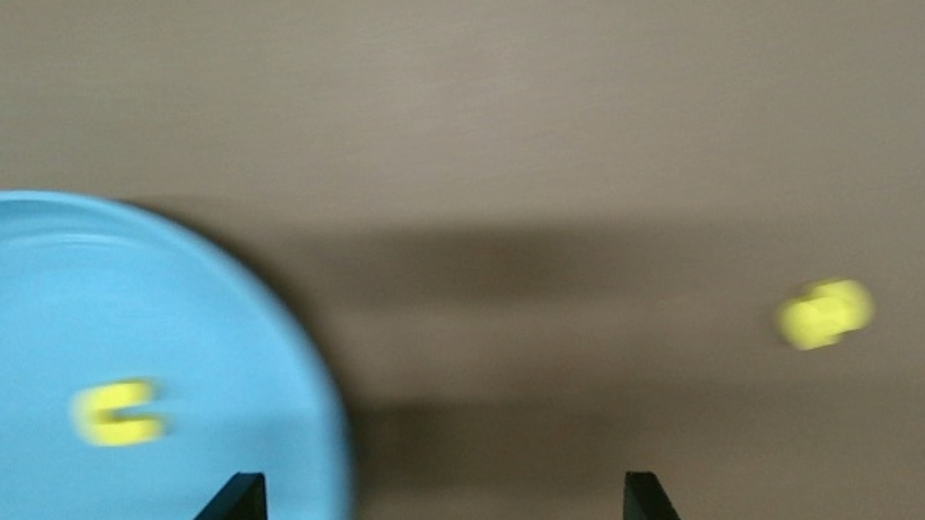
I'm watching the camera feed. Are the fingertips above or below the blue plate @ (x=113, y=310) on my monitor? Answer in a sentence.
The fingertips appear below the blue plate @ (x=113, y=310) in the 2D image.

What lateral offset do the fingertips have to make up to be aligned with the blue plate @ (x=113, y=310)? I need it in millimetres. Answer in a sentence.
The lateral move that lines the hand up with the blue plate @ (x=113, y=310) is 126 mm to the left.

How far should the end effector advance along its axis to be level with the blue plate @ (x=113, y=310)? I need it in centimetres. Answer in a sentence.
Projected onto the approach axis, the distance from the fingertips to the blue plate @ (x=113, y=310) comes to 5.9 cm.

